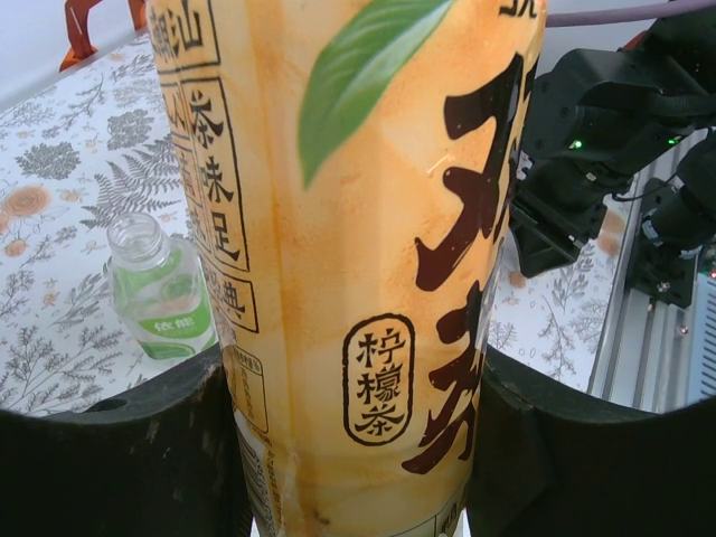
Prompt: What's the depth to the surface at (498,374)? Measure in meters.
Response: 0.092 m.

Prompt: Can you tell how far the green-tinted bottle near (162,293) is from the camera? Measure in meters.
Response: 0.282 m.

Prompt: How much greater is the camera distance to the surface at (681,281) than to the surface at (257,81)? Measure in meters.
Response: 0.443 m.

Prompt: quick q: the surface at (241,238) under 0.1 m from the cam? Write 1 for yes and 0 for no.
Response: 1

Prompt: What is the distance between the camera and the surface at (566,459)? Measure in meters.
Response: 0.062 m.

